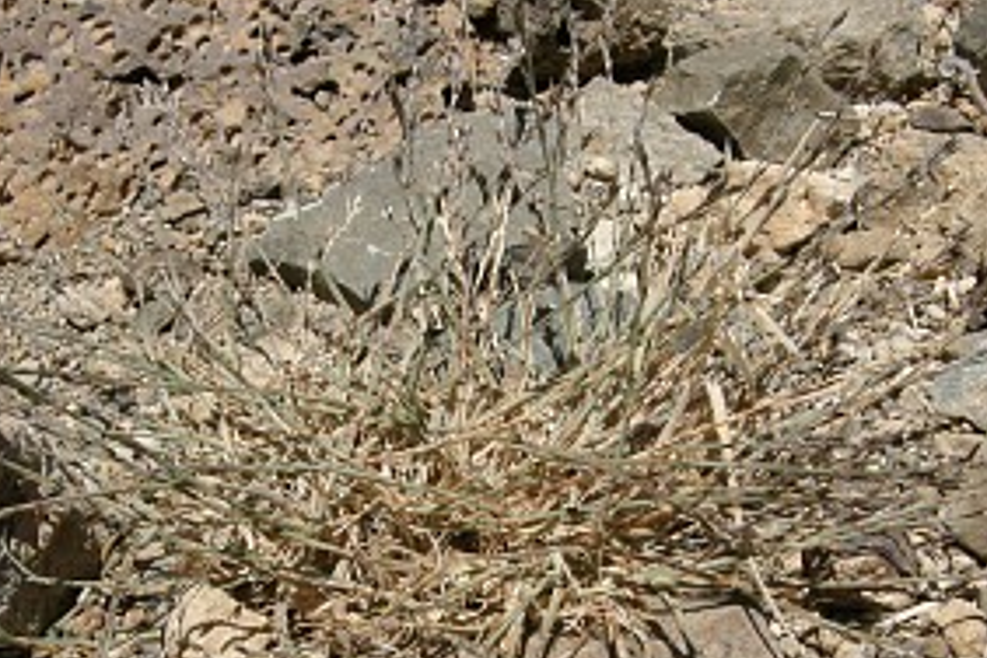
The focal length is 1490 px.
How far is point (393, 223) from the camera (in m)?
0.720
